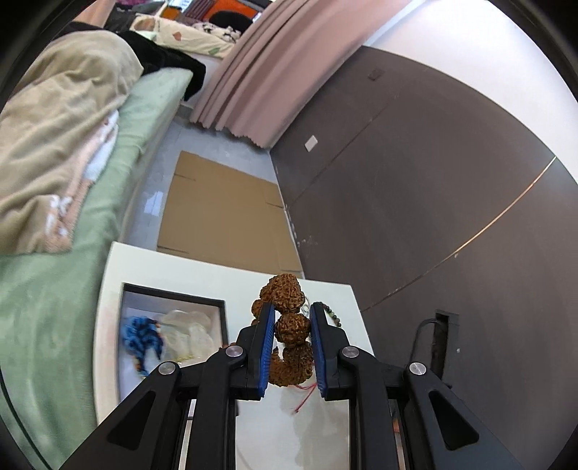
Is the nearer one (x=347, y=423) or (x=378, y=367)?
(x=378, y=367)

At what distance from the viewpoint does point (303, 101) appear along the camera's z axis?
51.49 inches

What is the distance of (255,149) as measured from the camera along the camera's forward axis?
1.60 metres

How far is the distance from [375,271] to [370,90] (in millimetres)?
985

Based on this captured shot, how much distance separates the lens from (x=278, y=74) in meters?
1.10

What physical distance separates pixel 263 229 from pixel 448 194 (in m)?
0.85

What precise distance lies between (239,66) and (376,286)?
1399mm

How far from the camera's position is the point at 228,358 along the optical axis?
7.5 centimetres

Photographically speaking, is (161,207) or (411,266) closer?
(411,266)

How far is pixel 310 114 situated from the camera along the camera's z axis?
4.405ft

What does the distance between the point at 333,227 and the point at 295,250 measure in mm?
259

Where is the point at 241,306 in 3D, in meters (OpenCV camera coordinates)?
(-0.066, 0.073, 0.287)

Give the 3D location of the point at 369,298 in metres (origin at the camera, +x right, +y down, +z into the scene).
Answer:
(0.298, 0.179, 0.791)

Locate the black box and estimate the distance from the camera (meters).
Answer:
(173,295), 0.185 meters

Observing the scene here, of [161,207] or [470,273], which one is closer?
[470,273]

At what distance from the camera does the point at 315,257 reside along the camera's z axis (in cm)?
106.4

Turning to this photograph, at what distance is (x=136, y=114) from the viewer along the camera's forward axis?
14.38 inches

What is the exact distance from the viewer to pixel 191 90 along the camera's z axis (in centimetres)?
87.7
